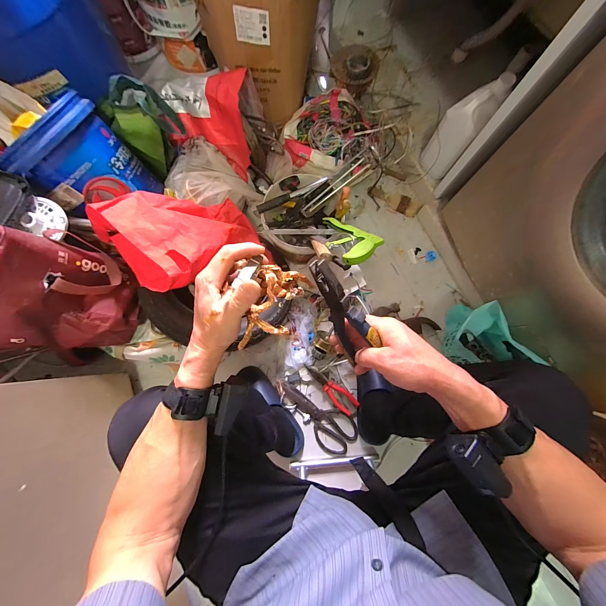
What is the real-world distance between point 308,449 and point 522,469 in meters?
0.565

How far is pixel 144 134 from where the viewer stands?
667 mm

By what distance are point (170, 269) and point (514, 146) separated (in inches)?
27.77

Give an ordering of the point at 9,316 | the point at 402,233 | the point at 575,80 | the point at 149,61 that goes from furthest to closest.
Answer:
the point at 149,61 > the point at 402,233 > the point at 9,316 > the point at 575,80

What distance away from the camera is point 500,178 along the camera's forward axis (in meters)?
0.543

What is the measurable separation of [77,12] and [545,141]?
1038 millimetres

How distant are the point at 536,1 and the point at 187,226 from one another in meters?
1.127

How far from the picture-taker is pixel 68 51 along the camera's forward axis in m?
0.629

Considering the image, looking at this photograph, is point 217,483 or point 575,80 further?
point 575,80

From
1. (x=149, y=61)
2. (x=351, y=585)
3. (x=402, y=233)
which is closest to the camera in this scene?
(x=351, y=585)

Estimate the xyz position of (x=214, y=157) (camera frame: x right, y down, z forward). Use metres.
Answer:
(-0.260, -0.426, 0.754)

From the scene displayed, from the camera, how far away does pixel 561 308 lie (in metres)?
0.523

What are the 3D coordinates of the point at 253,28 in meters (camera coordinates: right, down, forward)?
(-0.114, -0.628, 0.590)

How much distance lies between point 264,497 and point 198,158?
32.28 inches

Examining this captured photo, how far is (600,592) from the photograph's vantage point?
21.5 centimetres

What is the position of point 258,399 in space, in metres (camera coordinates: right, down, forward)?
(-0.117, 0.252, 0.674)

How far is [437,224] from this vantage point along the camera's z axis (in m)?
0.803

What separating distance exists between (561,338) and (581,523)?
1.429ft

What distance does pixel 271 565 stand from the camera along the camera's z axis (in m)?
0.342

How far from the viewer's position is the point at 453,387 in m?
0.277

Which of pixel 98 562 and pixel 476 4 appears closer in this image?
pixel 98 562

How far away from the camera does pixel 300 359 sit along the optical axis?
76.9 centimetres

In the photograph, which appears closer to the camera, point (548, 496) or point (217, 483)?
point (548, 496)
